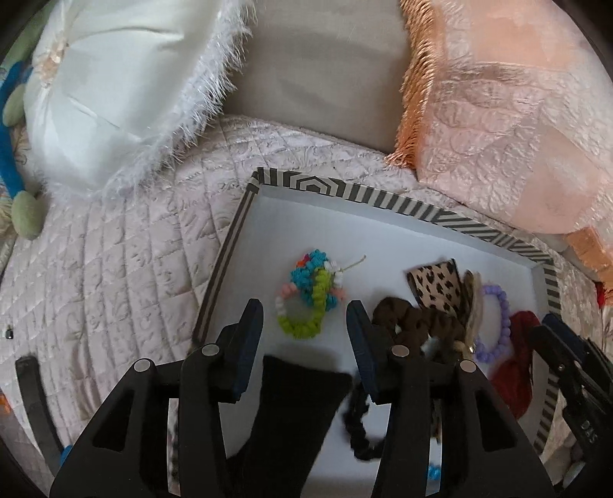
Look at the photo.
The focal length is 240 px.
- farther from camera (the spot at (483, 359) vs the spot at (304, 382)): spot at (483, 359)
- depth to the spot at (274, 325) (m): 0.15
- the spot at (389, 206) depth (m): 0.17
- measured depth of the spot at (343, 315) (m): 0.16
- the spot at (302, 310) depth from viewpoint (m): 0.15
- camera depth of the spot at (425, 113) (m): 0.18
- true distance the spot at (274, 325) to the spot at (483, 359) (m): 0.18
- spatial distance the spot at (389, 206) to the spot at (302, 310) (m): 0.10
